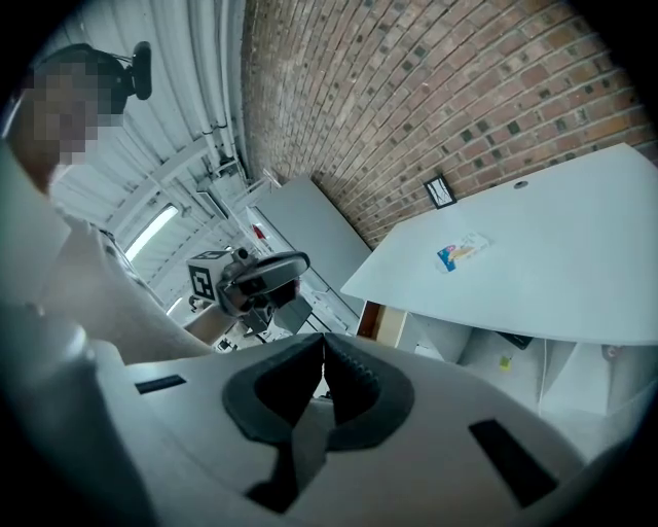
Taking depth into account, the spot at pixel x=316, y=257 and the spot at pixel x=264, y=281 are 95 cm apart.
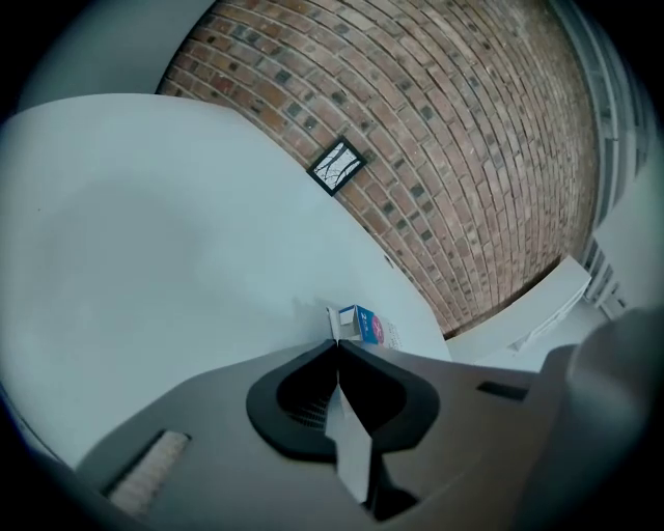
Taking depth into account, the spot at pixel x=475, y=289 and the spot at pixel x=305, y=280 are 106 cm apart.
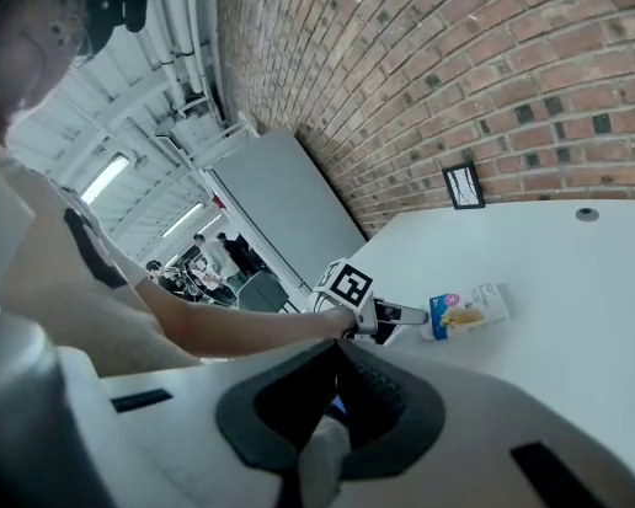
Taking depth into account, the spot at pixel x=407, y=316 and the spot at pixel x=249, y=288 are 148 cm apart.
